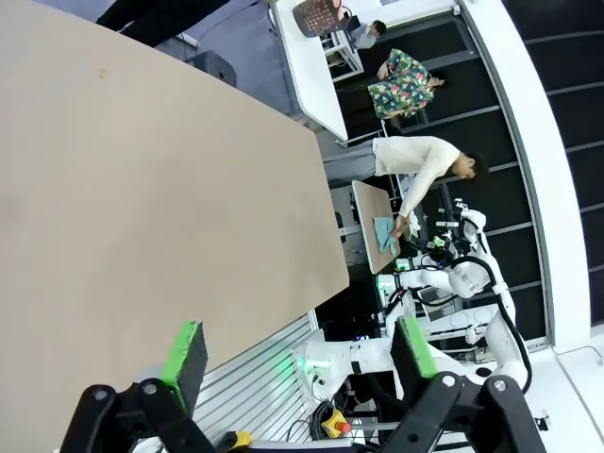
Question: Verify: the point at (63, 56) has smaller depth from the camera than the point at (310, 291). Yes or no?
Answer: Yes

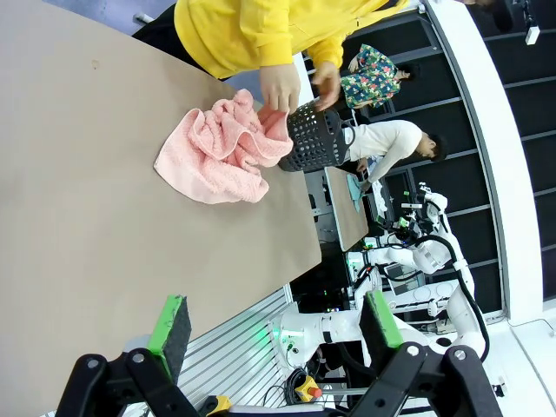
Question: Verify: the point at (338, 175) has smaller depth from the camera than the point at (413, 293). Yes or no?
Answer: Yes

